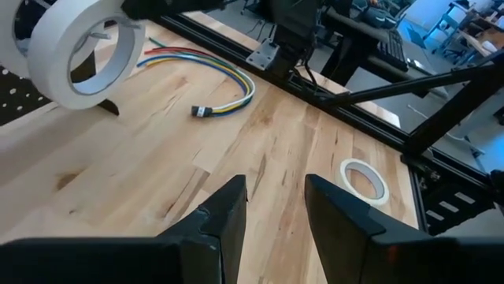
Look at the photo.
Suppose you skip the white tape roll at (352,164) except when it is farther from the camera than the outermost roll at (12,55). Do you skip the white tape roll at (352,164)? Return JSON.
Answer: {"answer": "no"}
If the outermost roll at (12,55) gets towed away from the middle of the image, which side goes first, left or right? Return JSON.
Answer: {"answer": "left"}
Which side edge of the image does the white tape roll at (352,164) fail to be nearer to than the outermost roll at (12,55), left or right? Return JSON.
Answer: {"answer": "left"}
Splitting the photo down the middle, which half would be wrong to throw away if the white tape roll at (352,164) is needed, right or left? Return JSON.
Answer: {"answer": "right"}
If the photo were rotated 90 degrees clockwise, which would be further right: the white tape roll at (352,164) or the outermost roll at (12,55)? Return JSON.
Answer: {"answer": "the outermost roll"}
